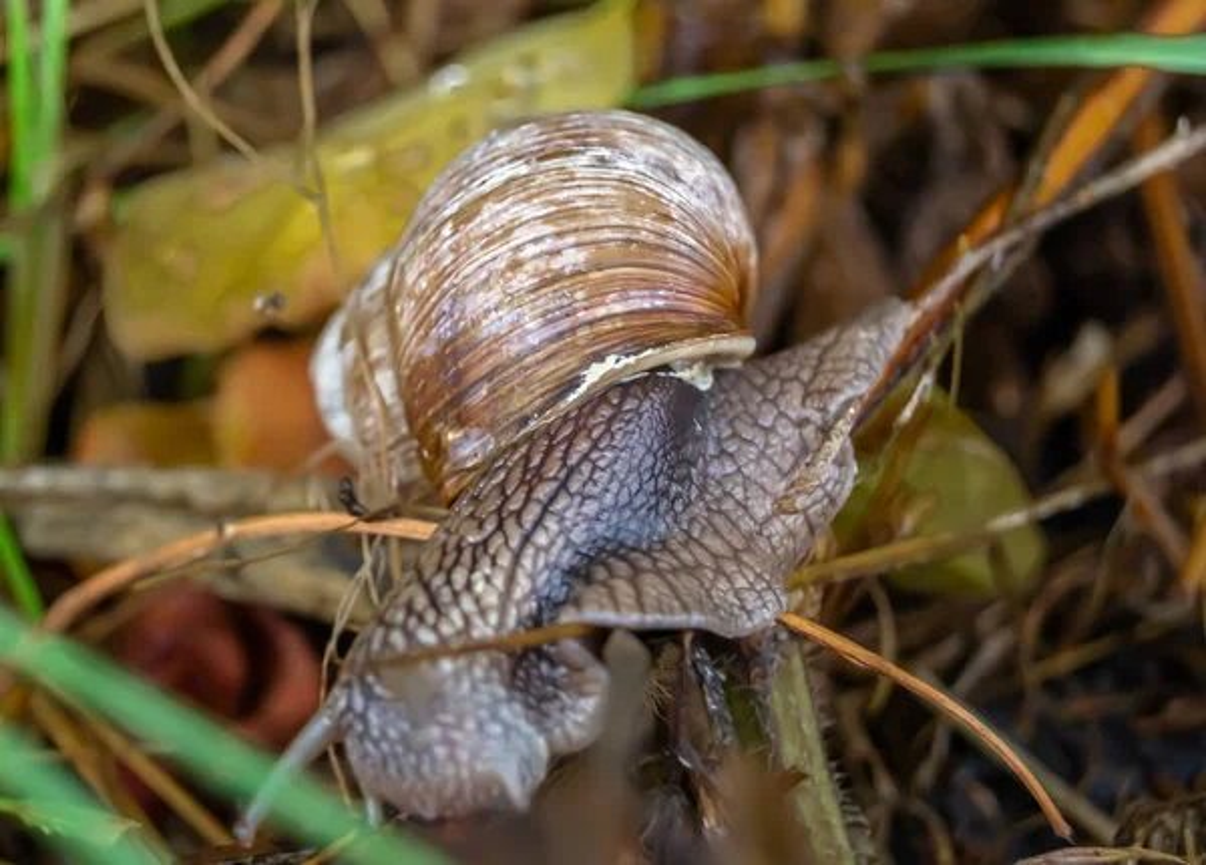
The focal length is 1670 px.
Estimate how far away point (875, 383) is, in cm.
13.5
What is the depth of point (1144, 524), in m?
0.15
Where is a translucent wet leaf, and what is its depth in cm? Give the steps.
Position in the image: (953, 503)
Edges: (895, 407), (1026, 588)
Size in the image = √((1026 - 895)² + (588 - 407)²) = 223 px
Real size ≈ 2.0 cm
Depth = focal length · real size / size in the image = 1670 · 2.0 / 223 = 15.0 cm
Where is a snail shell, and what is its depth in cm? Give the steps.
Position in the image: (537, 292)
Edges: (328, 421), (726, 176)
Size in the image = √((726 - 328)² + (421 - 176)²) = 467 px
Real size ≈ 3.6 cm
Depth = focal length · real size / size in the image = 1670 · 3.6 / 467 = 12.9 cm
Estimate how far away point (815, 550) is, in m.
0.13
